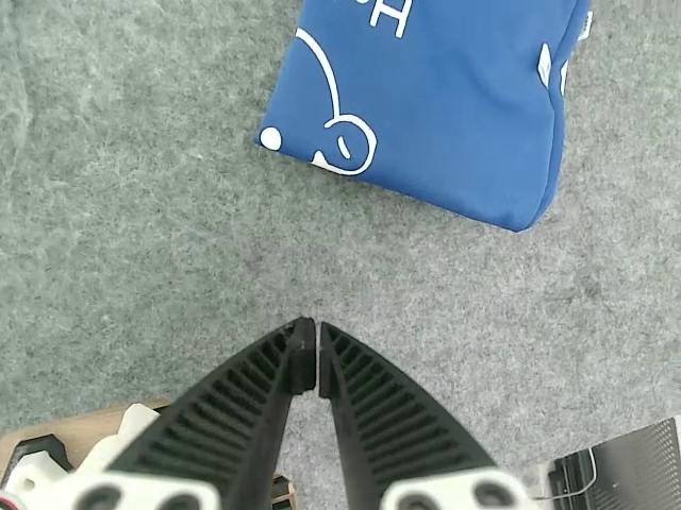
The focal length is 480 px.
I want the one farther from the camera, point (374, 169) or point (561, 453).
point (561, 453)
Is the folded blue shirt at (426, 107) nearer the camera than point (461, 335) is?
yes
Is point (122, 282) nearer than 30 cm to the camera or not?
yes
